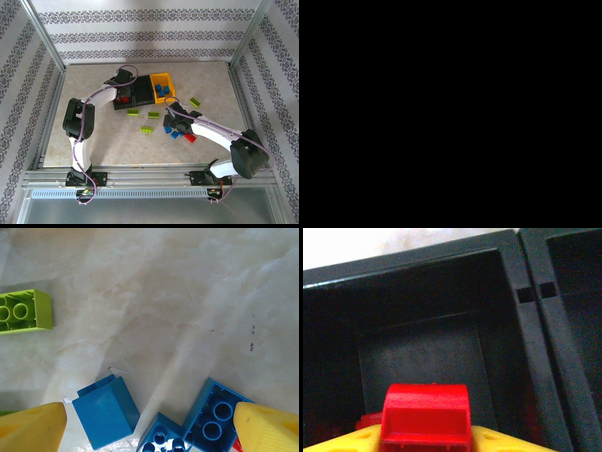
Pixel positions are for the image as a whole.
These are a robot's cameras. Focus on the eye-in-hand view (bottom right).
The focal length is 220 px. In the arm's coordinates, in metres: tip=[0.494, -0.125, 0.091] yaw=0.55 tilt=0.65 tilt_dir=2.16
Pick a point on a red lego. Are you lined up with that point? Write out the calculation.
Red lego: at (424, 429)
Where the gripper would land if it went straight down: (427, 436)
Offset right in the image ~ 0.000 m
Offset up in the image ~ 0.005 m
Image right, in the arm's axes = (cos(yaw), sin(yaw)) = (cos(0.55), sin(0.55)) = (0.853, 0.523)
Image up, in the arm's axes = (-sin(yaw), cos(yaw)) = (-0.523, 0.853)
Move = offset right * image right + offset up * image up = 0.000 * (0.853, 0.523) + 0.005 * (-0.523, 0.853) = (-0.003, 0.004) m
Goal = tip + move = (0.494, -0.125) + (-0.003, 0.004) = (0.491, -0.121) m
Length of the move = sqrt((-0.003)**2 + 0.004**2) = 0.005 m
Lined up (within 0.02 m)? 0.005 < 0.02, so yes
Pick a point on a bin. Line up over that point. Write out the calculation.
Bin: at (320, 307)
Where the gripper would land if it went straight down: (427, 436)
Offset right in the image ~ -0.060 m
Offset up in the image ~ 0.066 m
Image right, in the arm's axes = (cos(yaw), sin(yaw)) = (cos(0.55), sin(0.55)) = (0.853, 0.523)
Image up, in the arm's axes = (-sin(yaw), cos(yaw)) = (-0.523, 0.853)
Move = offset right * image right + offset up * image up = -0.060 * (0.853, 0.523) + 0.066 * (-0.523, 0.853) = (-0.086, 0.025) m
Goal = tip + move = (0.494, -0.125) + (-0.086, 0.025) = (0.408, -0.100) m
Length of the move = sqrt((-0.086)**2 + 0.025**2) = 0.090 m
Already lined up (within 0.02 m)? 0.090 >= 0.02, so no
